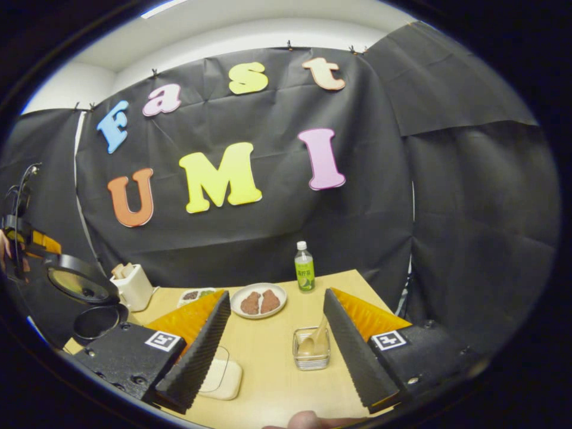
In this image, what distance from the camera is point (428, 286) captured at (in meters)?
0.713

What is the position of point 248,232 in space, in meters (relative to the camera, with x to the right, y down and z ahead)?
(-0.165, 0.088, 0.827)

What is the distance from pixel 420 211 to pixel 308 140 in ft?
2.179

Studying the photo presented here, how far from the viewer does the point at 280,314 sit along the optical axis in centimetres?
52.6

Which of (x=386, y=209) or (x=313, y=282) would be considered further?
(x=386, y=209)

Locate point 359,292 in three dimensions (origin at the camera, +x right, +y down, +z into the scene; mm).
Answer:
(251, 296, 563)

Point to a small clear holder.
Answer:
(311, 361)

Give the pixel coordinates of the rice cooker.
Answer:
[95,322]

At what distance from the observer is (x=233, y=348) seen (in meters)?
0.382

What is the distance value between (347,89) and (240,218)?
3.060 ft

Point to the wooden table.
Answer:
(274, 381)

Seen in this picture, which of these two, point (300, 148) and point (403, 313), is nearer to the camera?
point (300, 148)

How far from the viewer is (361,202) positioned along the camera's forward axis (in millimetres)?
844

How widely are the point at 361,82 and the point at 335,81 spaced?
160 mm

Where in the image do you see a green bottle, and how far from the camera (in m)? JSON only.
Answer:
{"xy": [303, 274], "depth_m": 0.615}

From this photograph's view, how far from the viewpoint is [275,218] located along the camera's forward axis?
829 mm

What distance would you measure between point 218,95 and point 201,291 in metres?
1.047

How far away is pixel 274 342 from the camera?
400mm

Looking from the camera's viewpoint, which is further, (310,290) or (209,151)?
(209,151)

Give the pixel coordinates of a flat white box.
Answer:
[223,378]

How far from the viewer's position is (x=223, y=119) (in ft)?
2.503

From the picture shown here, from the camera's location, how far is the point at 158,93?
0.668 m
